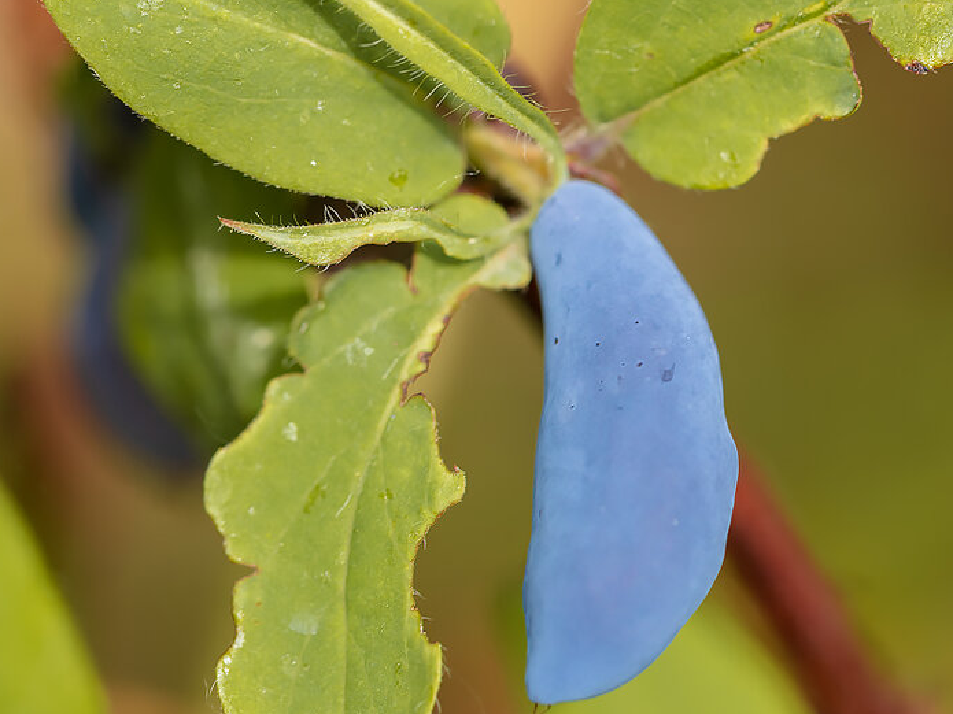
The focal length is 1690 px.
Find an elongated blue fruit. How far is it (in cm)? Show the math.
Pixel: (619, 448)
Endpoints: (614, 687), (623, 202)
Apparent size = √((623 - 614)² + (687 - 202)²) = 485 px
True size ≈ 2.2 cm
Depth = focal length × true size / apparent size = 1690 × 2.2 / 485 = 7.7 cm
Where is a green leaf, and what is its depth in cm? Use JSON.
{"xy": [342, 521], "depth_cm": 8.5}
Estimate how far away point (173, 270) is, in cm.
11.3
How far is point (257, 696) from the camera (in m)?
0.084
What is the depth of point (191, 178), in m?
0.112
